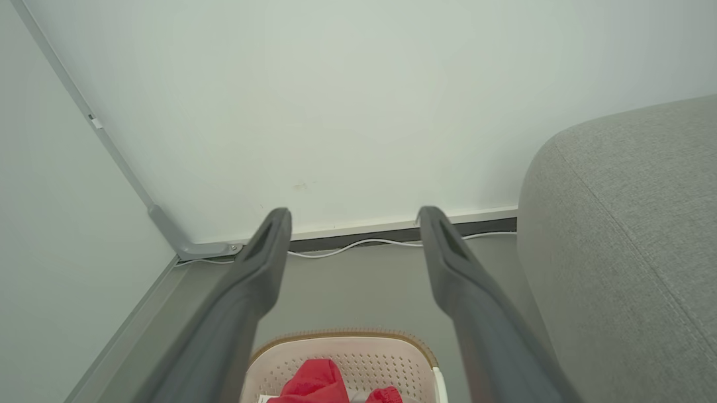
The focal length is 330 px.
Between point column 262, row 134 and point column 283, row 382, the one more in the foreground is point column 283, row 382.
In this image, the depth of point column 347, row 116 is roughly 621 millimeters.
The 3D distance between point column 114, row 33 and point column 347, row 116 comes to 466 millimeters.
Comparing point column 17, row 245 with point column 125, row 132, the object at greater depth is point column 125, row 132.
